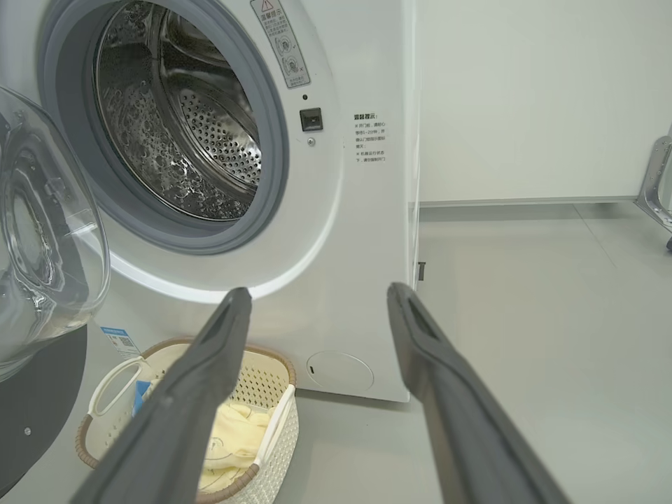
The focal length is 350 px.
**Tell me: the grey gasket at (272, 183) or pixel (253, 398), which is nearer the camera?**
Checking the grey gasket at (272, 183) against pixel (253, 398), the one with less depth is the grey gasket at (272, 183).

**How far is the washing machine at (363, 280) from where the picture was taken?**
Seen from the camera, the washing machine at (363, 280) lies at a depth of 417 millimeters.

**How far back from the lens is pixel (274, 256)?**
From where the picture was taken, pixel (274, 256) is about 451 millimeters away.

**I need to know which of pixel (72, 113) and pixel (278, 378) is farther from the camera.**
Of pixel (72, 113) and pixel (278, 378), the more remote from the camera is pixel (278, 378).

